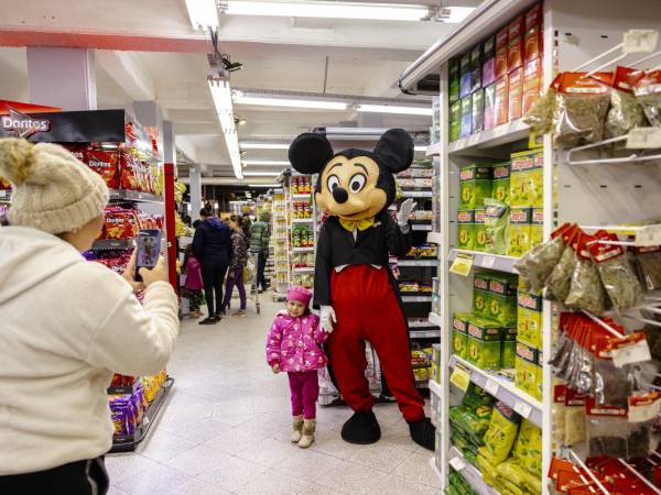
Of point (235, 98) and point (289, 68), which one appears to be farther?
point (289, 68)

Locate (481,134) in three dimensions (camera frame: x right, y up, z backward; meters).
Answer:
(0.65, 0.49, -2.09)

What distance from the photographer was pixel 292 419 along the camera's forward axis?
3883 millimetres

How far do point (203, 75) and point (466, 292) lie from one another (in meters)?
6.39

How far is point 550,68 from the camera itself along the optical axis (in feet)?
5.18

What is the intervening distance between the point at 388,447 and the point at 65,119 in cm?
311

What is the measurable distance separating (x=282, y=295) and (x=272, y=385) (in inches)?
214

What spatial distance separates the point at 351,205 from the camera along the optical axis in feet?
10.7

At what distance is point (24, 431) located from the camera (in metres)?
1.26

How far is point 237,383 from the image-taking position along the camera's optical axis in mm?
4793

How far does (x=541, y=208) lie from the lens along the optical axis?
1.78m

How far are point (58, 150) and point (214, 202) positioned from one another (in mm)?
22150

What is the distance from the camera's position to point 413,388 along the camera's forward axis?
3365 millimetres

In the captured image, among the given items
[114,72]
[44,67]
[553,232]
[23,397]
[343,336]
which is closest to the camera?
[23,397]

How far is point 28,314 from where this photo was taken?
1.23m

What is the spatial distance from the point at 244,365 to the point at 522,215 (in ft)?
13.7

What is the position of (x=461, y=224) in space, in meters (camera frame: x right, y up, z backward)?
(0.66, 0.11, -2.47)

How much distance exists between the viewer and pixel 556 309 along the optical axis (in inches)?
62.4

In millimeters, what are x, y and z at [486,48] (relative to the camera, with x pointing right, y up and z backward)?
(675, 861, -2105)

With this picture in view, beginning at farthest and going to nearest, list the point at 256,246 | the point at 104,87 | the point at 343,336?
the point at 256,246, the point at 104,87, the point at 343,336

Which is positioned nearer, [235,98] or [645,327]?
[645,327]

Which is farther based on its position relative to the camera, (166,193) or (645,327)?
(166,193)

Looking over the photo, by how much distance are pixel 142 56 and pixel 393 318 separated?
5.58 m
